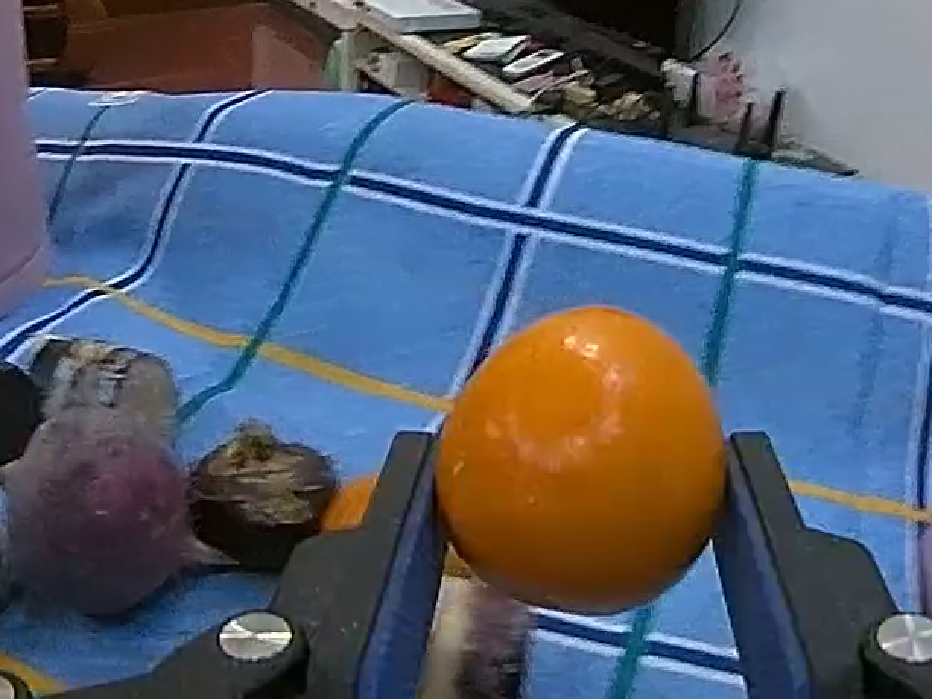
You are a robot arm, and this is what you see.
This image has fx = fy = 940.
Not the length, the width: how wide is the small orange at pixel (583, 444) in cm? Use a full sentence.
The true width of the small orange at pixel (583, 444) is 3.6 cm.
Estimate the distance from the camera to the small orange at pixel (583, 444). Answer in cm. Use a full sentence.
By my estimate, the small orange at pixel (583, 444) is 10.1 cm from the camera.
